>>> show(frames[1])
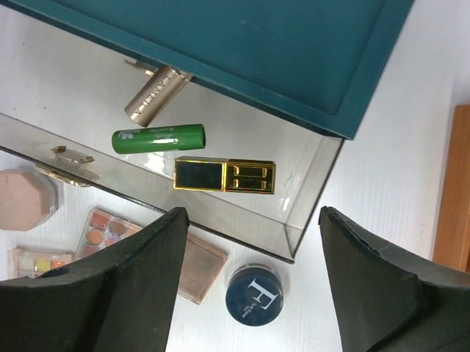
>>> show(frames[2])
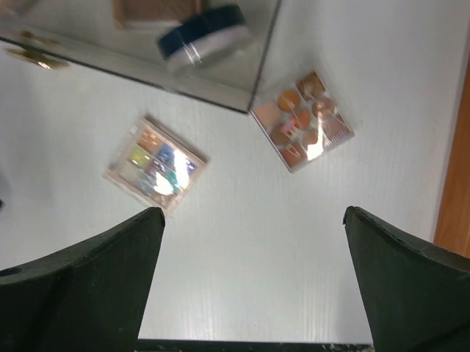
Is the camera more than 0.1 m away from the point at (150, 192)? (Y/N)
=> Y
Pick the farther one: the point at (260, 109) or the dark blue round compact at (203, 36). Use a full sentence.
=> Of the point at (260, 109) and the dark blue round compact at (203, 36), the one farther from the camera is the point at (260, 109).
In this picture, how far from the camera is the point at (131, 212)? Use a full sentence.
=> The z-distance from the camera to the point at (131, 212) is 0.323 m.
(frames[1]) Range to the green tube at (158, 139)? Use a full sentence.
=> In camera coordinates, the green tube at (158, 139) has a depth of 0.236 m.
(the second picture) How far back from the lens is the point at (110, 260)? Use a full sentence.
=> Relative to the camera, the point at (110, 260) sits at a depth of 0.098 m.
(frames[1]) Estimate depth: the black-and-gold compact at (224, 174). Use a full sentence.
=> The photo places the black-and-gold compact at (224, 174) at a depth of 0.233 m.
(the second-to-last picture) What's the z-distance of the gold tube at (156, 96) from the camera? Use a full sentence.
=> The gold tube at (156, 96) appears at a camera distance of 0.232 m.
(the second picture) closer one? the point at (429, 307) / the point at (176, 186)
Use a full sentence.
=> Between the point at (429, 307) and the point at (176, 186), the one more in the foreground is the point at (429, 307).
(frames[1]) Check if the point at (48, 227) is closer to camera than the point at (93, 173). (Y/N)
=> N
